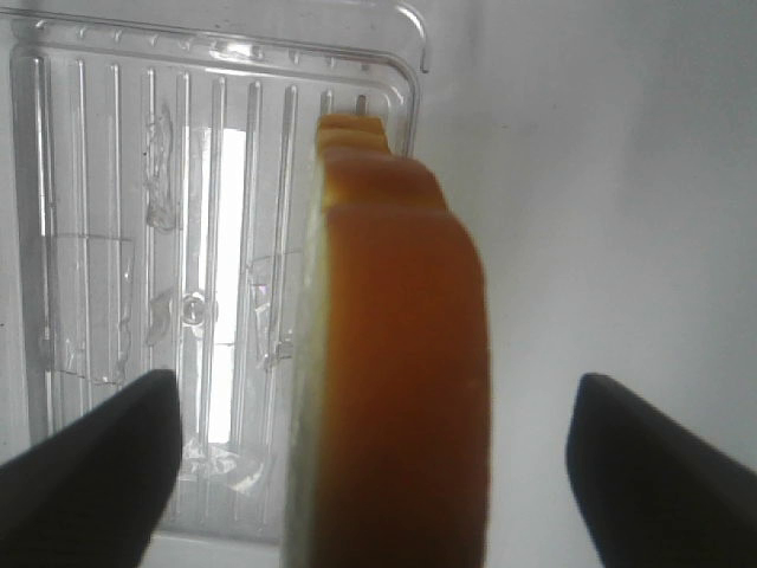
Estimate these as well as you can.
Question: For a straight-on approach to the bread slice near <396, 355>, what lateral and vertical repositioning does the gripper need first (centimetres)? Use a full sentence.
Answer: To aim the arm at the bread slice near <396, 355>, jog it 0.1 cm right and 4.0 cm up.

